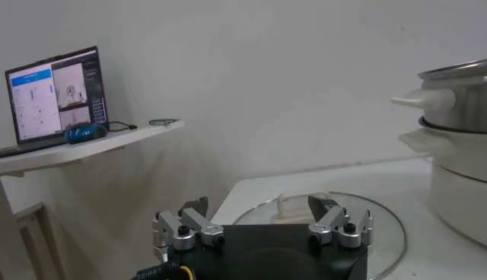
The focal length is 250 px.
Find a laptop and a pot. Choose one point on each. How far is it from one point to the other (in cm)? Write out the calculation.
Laptop: at (56, 94), depth ≈ 75.8 cm
Pot: at (450, 97), depth ≈ 28.9 cm
Difference in the image plane ≈ 82.5 cm
Depth difference = 75.8 - 28.9 = 46.9 cm
Distance = sqrt(difference in the image plane^2 + depth difference^2) = sqrt(82.5^2 + 46.9^2) = 94.9 cm
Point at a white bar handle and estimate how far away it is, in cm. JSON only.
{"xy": [427, 99], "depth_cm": 30.5}
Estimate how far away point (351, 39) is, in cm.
62.4
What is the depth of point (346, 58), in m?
0.636
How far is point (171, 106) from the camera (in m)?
0.775
